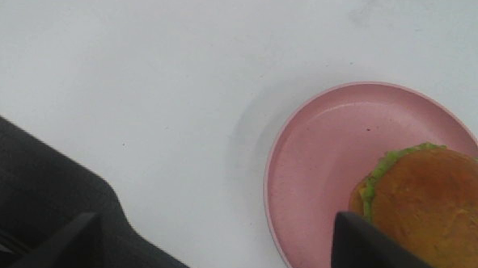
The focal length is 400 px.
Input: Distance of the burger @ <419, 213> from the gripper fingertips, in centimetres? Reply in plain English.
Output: The separation between the fingertips and the burger @ <419, 213> measures 20.6 centimetres.
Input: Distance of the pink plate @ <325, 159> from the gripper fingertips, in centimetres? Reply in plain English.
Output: The separation between the fingertips and the pink plate @ <325, 159> measures 27.1 centimetres.
